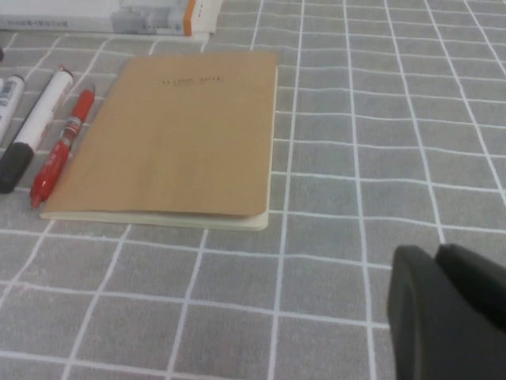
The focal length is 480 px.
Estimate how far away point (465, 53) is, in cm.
46.6
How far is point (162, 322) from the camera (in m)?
0.246
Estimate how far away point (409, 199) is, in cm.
31.3
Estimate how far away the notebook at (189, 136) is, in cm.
36.1
